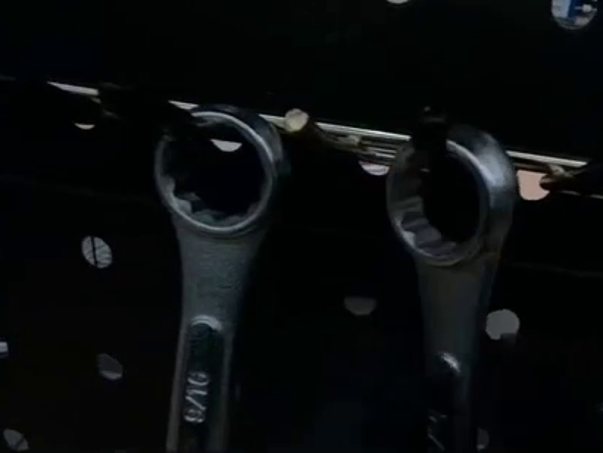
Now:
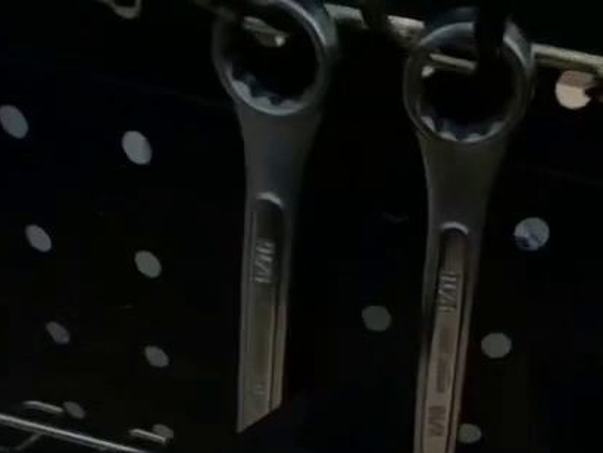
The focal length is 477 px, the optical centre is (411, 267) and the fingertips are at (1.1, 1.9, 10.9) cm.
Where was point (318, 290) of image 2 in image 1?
[270, 393]
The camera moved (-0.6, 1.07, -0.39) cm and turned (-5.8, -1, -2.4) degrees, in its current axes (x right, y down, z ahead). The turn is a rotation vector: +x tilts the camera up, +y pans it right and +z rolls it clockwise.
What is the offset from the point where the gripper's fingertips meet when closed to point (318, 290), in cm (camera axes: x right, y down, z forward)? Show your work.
Match in image 1: (270, 393)
Lens distortion: small
Corrected for the turn = (270, 393) rotated by (5.8, 1, 2.4) degrees = (278, 336)
Parallax in y = 336 − 290 = 46 px
Pixels from centre = 336 − 267 = 69 px
Depth = (focal length × move down − pixels from centre × move ahead) ÷ parallax = (477 × 1.07 − 69 × (-0.39)) ÷ 46 = (510.39 − (-26.91)) ÷ 46 = 537.3 ÷ 46 = 11.7 cm
Right of the camera = (x − centre x) × depth ÷ focal length = (318 − 411) × 11.7 ÷ 477 = -2.3 cm
Down from the camera = (y − centre y) × depth ÷ focal length = (290 − 267) × 11.7 ÷ 477 = 0.6 cm
From the fingertips = (right, down, depth) − fingertips = (-2.3, 0.6, 11.7) − (1.1, 1.9, 10.9) = (-3.4, -1.3, 0.8) cm
Is that point where the fingertips would close? maybe
